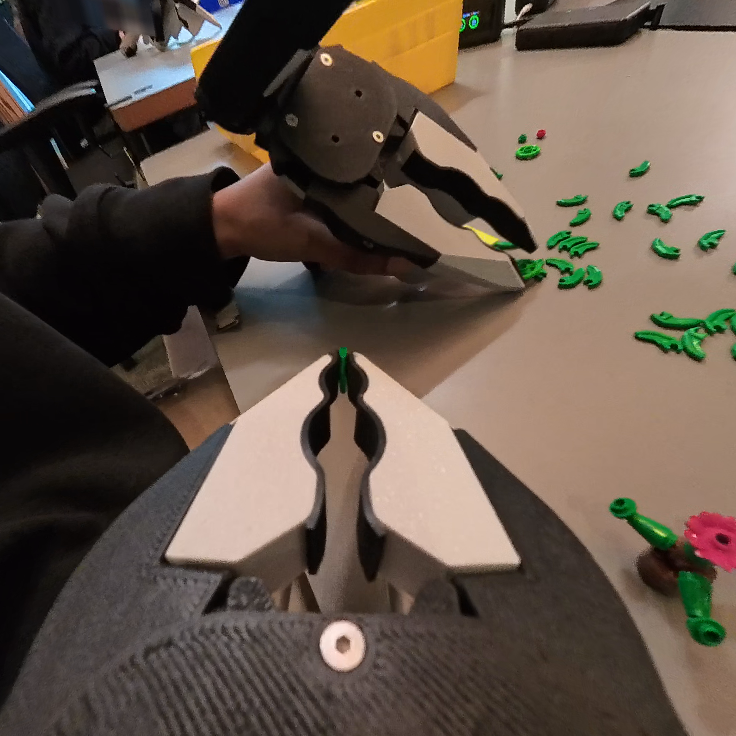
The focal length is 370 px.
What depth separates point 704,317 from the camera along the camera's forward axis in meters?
0.195

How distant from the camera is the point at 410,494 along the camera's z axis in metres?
0.075

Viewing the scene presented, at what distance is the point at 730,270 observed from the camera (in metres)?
0.212

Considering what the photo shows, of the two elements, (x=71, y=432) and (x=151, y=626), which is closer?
(x=151, y=626)

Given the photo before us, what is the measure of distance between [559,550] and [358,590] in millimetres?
100

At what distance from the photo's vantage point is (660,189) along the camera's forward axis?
0.888 feet

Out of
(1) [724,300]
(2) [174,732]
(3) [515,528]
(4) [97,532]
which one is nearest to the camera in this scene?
(2) [174,732]

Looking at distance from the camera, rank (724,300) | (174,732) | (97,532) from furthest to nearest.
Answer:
(724,300) > (97,532) > (174,732)

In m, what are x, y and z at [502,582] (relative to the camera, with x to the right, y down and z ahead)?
(0.022, 0.036, 0.061)

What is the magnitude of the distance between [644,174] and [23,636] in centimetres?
42.8

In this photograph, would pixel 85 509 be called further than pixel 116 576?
Yes

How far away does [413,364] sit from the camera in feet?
0.694

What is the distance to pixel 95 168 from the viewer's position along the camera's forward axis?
3.381 ft

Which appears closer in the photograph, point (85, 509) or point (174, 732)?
point (174, 732)

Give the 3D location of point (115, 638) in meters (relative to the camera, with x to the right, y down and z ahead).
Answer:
(-0.037, 0.040, 0.049)

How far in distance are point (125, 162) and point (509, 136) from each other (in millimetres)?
1051

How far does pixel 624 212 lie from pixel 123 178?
106.3cm

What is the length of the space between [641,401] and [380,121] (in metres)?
0.179

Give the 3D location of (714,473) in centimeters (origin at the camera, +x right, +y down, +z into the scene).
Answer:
(12.9, 4.1, 14.8)

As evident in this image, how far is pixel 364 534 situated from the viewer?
8.1cm

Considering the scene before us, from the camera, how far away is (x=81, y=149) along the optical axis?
1.232 meters

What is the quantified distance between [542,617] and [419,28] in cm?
55.7

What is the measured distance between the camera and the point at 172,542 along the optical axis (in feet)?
0.206
